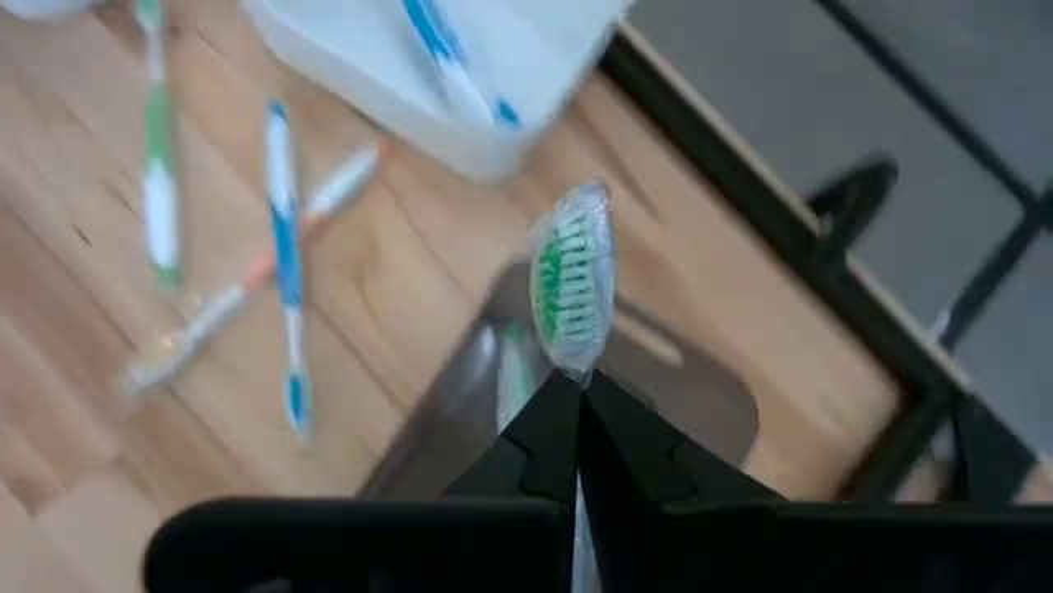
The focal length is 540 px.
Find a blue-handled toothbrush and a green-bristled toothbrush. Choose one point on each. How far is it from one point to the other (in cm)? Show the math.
Blue-handled toothbrush: at (280, 134), depth ~ 29.8 cm
Green-bristled toothbrush: at (158, 167), depth ~ 29.1 cm
Difference in the image plane ~ 6.8 cm
Depth difference = 29.8 - 29.1 = 0.7 cm
Total distance = sqrt(difference in the image plane**2 + depth difference**2) = sqrt(6.8**2 + 0.7**2) = 6.8 cm
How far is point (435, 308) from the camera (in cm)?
30.7
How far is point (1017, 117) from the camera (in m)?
1.520
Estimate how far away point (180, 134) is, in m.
0.303
